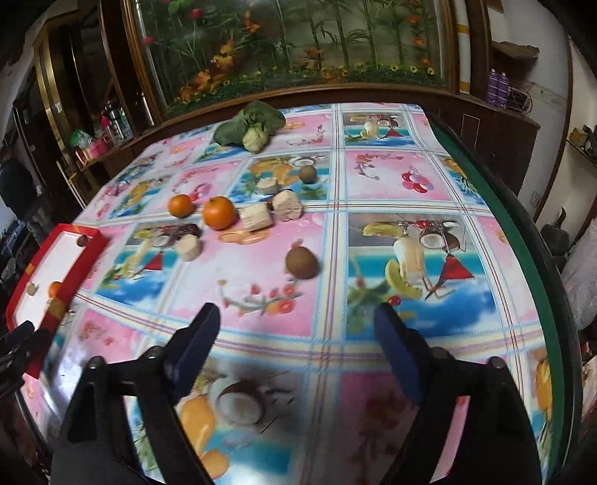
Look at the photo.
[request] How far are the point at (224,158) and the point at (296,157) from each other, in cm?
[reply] 14 centimeters
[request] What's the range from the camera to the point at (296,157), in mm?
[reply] 329 millimeters
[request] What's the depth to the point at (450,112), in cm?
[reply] 87 centimeters
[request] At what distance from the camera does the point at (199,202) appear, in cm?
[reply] 29 centimeters
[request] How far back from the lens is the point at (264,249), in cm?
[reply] 21 centimeters
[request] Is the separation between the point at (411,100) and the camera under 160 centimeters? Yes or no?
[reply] Yes
